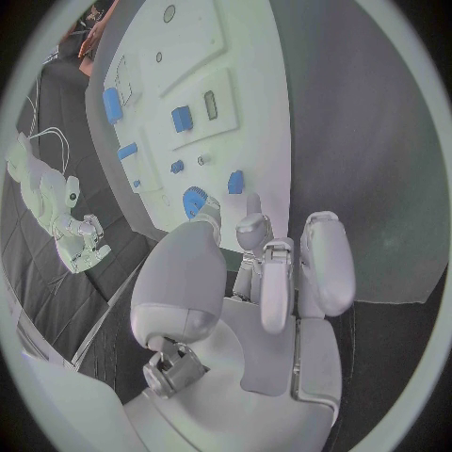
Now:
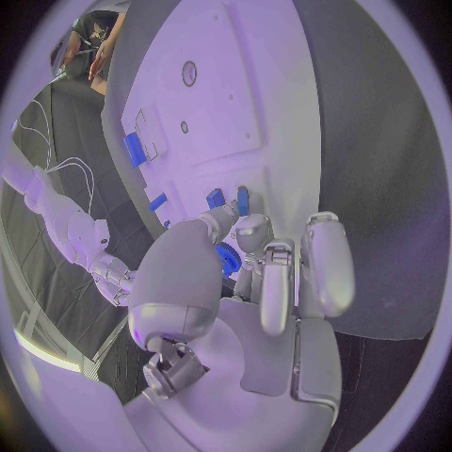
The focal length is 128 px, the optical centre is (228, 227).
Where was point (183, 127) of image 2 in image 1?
[157, 57]
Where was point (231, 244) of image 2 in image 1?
[200, 183]
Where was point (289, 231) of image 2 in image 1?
[261, 136]
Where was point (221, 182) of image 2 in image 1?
[188, 98]
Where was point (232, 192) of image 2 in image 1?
[198, 104]
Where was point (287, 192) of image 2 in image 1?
[254, 88]
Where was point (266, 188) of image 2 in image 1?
[232, 89]
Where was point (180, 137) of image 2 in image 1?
[154, 70]
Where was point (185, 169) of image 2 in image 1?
[157, 105]
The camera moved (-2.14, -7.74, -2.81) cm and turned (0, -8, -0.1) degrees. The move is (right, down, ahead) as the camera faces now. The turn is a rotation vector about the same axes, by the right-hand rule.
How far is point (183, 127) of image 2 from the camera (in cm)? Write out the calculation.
Match in image 1: (157, 57)
Lens distortion: too large to triangulate
Estimated depth ≈ 13.8 cm
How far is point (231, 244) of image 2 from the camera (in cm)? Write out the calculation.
Match in image 1: (200, 183)
Lens distortion: too large to triangulate
Estimated depth ≈ 22.2 cm
